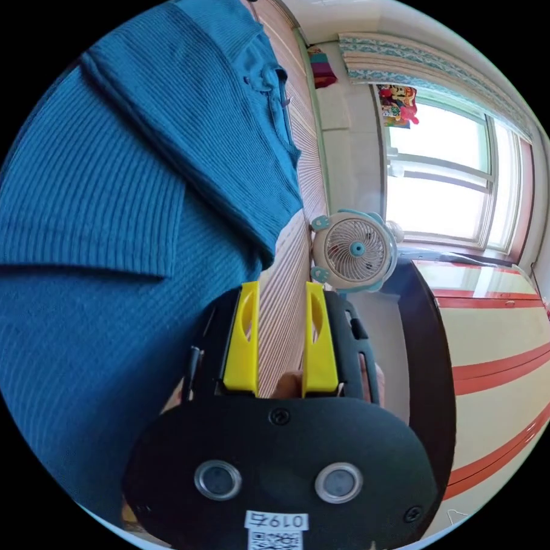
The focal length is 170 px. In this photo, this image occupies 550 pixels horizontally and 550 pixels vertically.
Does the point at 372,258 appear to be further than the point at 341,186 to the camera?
No

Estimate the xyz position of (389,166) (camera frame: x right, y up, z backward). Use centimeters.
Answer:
(151.7, 150.2, -173.6)

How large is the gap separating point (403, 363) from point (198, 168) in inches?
91.09

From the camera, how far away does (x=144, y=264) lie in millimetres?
128

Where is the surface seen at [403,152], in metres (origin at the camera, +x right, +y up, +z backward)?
(1.762, 1.749, -1.615)

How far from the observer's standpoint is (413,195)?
77.13 inches

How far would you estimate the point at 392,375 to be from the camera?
1398mm

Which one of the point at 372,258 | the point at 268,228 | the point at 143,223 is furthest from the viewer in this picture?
the point at 372,258

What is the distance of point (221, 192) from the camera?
7.97 inches

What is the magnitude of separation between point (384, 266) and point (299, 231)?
514 mm

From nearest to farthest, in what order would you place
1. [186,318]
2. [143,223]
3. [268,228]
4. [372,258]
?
1. [143,223]
2. [186,318]
3. [268,228]
4. [372,258]

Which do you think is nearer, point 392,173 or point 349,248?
point 349,248

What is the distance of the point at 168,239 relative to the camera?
151 mm

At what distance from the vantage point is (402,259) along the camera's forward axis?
1.78 m

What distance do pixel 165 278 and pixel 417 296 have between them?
213.2 cm

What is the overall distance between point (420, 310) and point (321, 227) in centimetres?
148.4

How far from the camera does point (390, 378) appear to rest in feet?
4.52

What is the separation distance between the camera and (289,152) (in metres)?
0.47

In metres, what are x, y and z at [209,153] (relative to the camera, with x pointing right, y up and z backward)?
(-0.089, 0.163, -0.188)

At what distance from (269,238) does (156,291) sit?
8.34 inches

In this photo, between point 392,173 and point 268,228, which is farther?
point 392,173

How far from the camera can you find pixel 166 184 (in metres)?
0.15

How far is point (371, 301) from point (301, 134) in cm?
235.1
